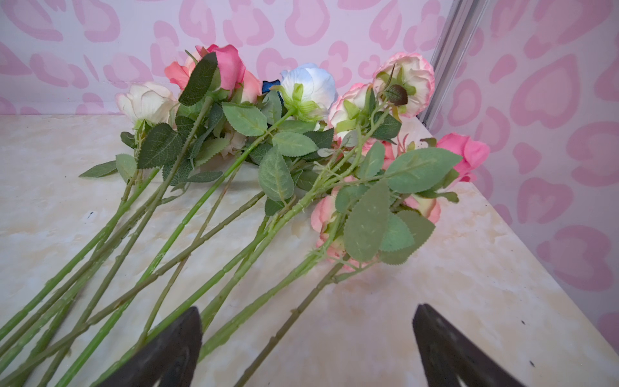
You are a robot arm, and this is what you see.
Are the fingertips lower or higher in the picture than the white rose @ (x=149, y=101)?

Lower.

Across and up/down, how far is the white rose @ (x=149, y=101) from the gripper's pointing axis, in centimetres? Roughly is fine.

21 cm left; 6 cm up.

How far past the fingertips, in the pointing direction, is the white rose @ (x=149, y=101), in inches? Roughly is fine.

10 in.

